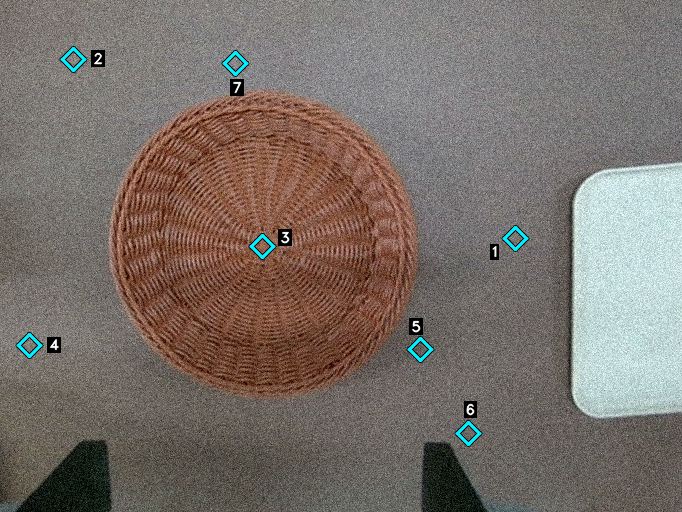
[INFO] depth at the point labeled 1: 557 millimeters
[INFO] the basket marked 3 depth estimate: 541 millimeters
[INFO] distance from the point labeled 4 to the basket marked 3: 291 millimeters
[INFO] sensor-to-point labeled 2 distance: 519 millimeters
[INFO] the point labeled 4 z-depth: 570 millimeters
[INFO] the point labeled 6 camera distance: 595 millimeters
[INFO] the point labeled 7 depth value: 522 millimeters
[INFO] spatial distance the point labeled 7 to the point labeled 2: 162 millimeters
